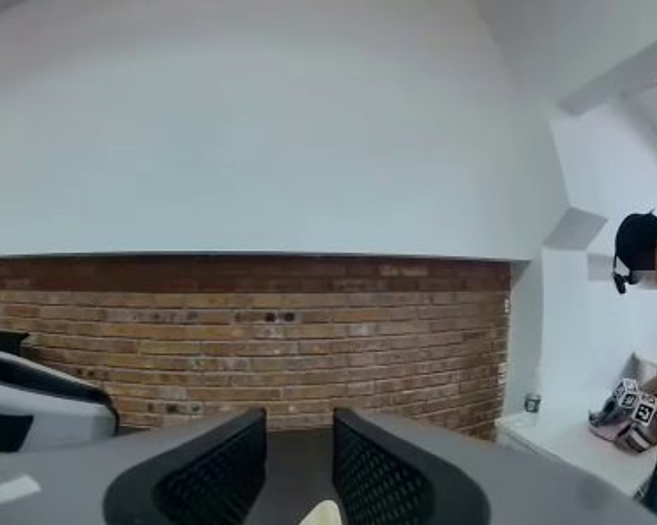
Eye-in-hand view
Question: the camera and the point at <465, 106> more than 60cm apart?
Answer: Yes.

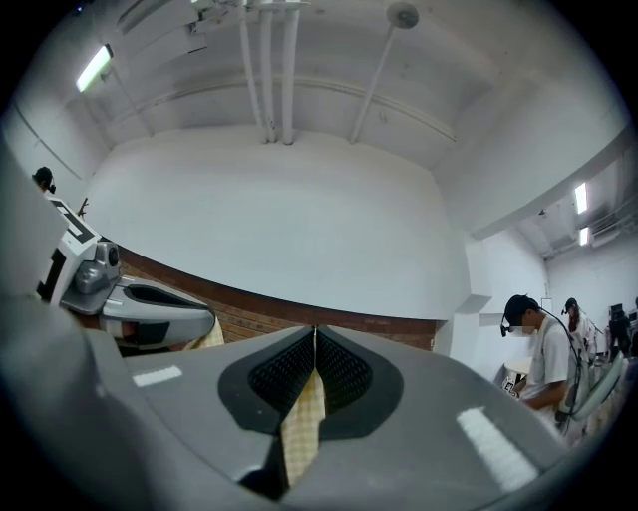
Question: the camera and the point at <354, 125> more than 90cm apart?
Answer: Yes.

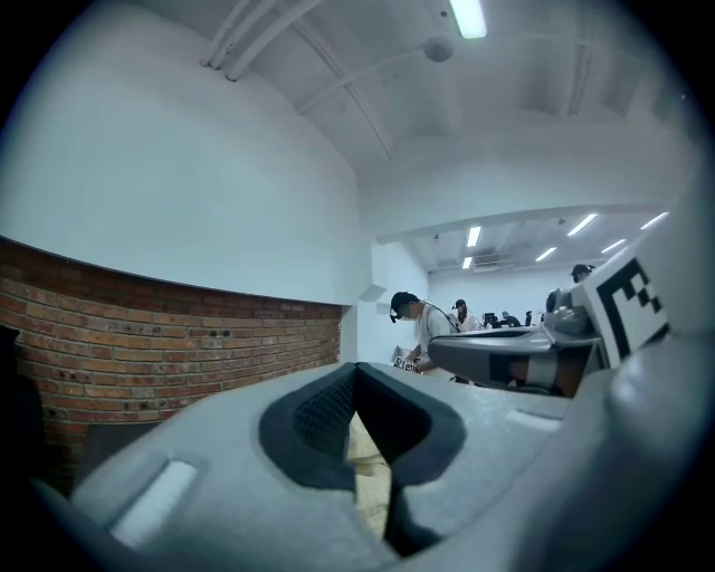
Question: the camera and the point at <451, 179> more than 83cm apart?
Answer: Yes.

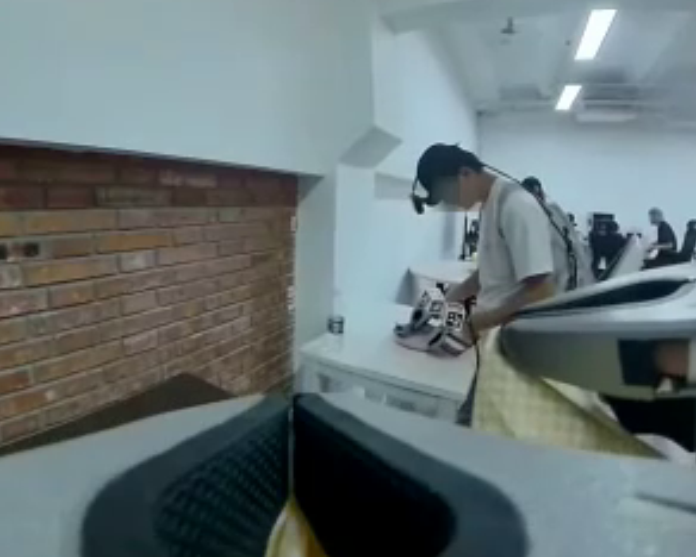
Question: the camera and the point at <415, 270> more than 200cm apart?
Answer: Yes.

